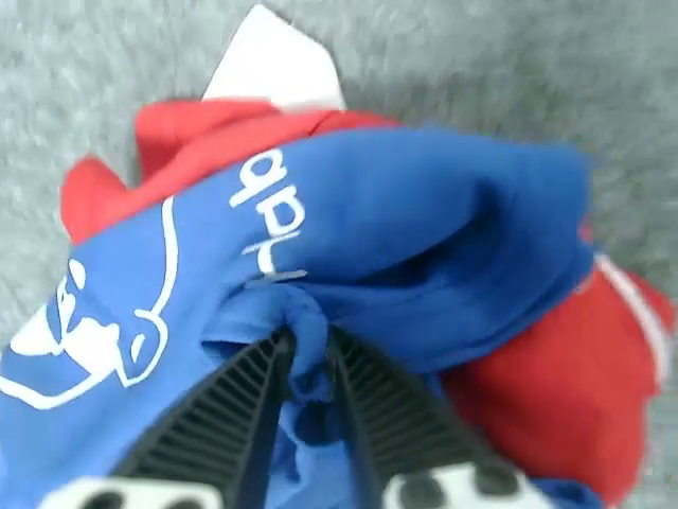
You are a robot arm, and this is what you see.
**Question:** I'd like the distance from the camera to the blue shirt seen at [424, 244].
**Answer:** 4.7 inches

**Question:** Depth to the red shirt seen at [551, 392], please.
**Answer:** 4.8 inches

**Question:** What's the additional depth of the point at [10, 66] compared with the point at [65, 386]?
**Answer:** 1.1 inches

